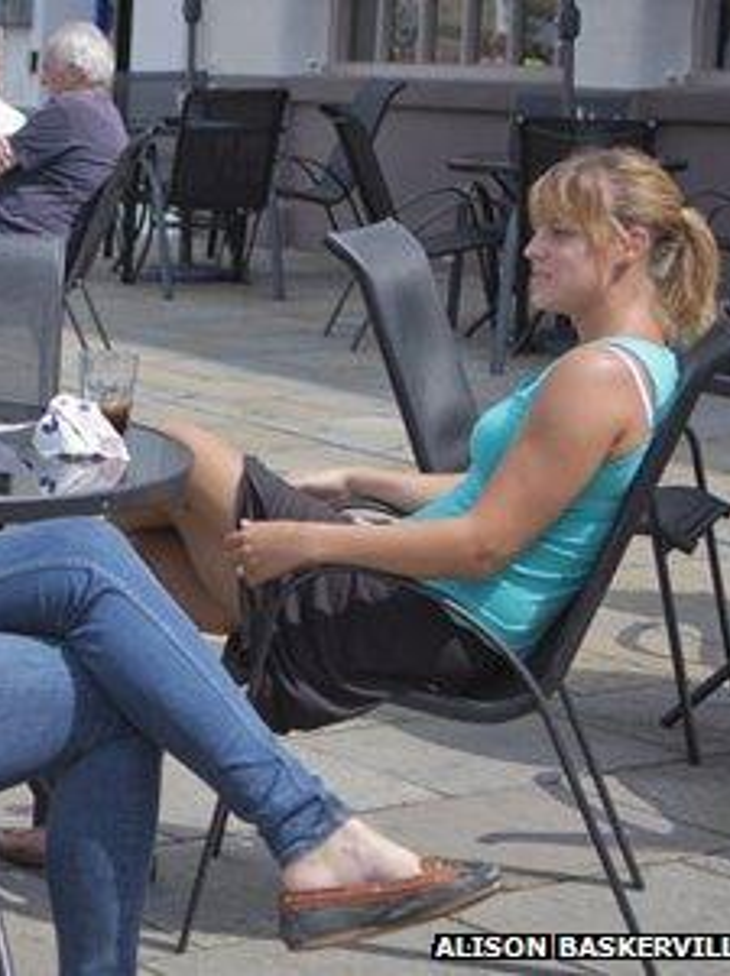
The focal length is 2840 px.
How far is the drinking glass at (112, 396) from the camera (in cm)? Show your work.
Edge pixels: (120, 349), (120, 433)
True size ≈ 13.5 cm
Size in the image = 433 − 349 = 84 px
Depth = focal length × true size ÷ size in the image = 2840 × 13.5 ÷ 84 = 456.4 cm
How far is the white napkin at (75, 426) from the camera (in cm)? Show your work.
Edge pixels: (32, 442), (125, 442)
True size ≈ 14.0 cm
Size in the image = 125 − 32 = 93 px
Depth = focal length × true size ÷ size in the image = 2840 × 14.0 ÷ 93 = 427.5 cm
